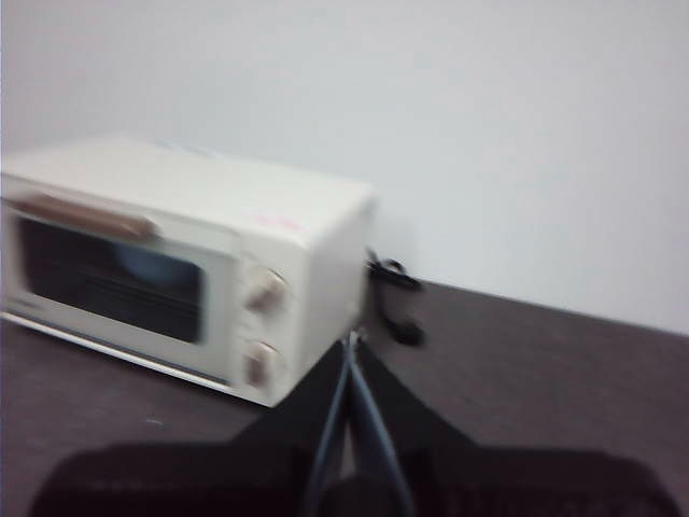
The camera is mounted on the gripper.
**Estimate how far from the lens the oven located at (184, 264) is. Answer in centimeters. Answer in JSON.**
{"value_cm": 43.9}

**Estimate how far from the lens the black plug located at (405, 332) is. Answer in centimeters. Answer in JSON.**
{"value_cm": 63.8}

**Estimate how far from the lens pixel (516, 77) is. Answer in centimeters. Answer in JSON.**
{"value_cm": 67.7}

